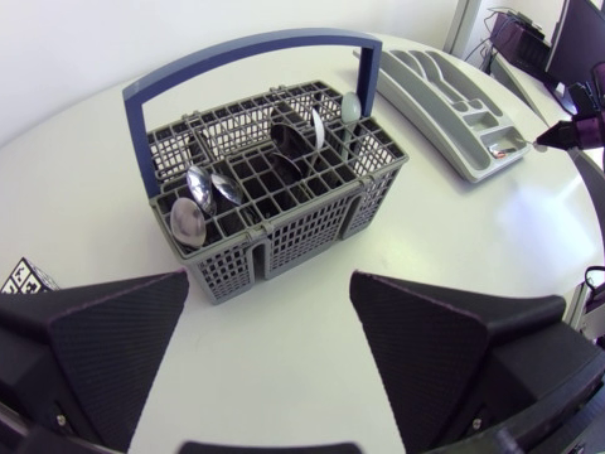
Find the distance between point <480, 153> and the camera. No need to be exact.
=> 42 cm
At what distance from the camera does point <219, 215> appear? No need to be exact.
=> 19 cm
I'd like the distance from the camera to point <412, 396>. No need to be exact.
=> 6 cm
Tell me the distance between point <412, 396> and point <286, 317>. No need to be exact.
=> 23 cm
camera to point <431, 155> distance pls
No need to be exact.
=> 44 cm
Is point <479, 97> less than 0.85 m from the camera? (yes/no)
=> yes
